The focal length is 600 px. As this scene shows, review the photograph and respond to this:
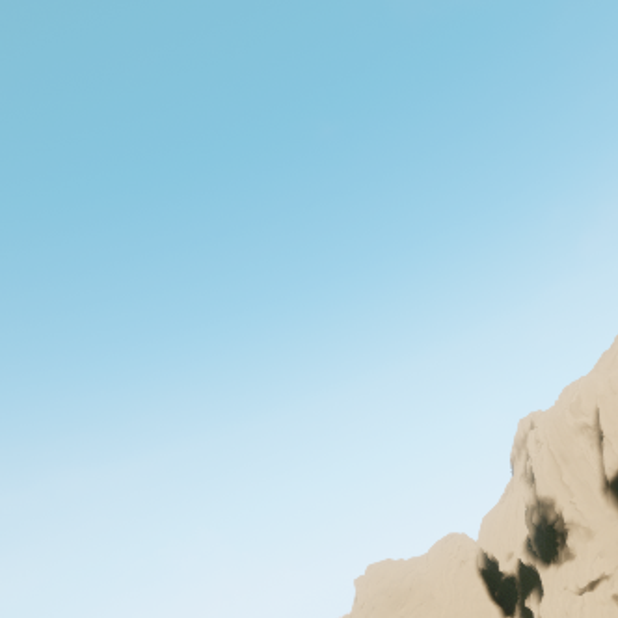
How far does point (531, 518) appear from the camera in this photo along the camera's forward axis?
70.4m

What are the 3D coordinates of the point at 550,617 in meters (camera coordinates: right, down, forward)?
(28.27, 36.34, 63.01)

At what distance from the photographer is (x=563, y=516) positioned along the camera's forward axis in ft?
211

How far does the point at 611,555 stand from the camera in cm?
6092

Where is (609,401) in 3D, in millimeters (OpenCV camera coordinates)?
(35120, 10929, 63408)

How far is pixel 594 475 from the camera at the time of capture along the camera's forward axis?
210 ft

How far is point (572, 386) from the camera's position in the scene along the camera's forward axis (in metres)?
68.1

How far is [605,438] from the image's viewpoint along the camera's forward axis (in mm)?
62731

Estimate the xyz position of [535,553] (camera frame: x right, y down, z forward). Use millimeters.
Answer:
(29836, 32456, 71721)

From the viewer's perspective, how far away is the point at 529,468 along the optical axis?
71.0 meters

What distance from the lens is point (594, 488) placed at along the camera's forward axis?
210 ft

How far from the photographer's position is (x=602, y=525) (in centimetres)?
6264
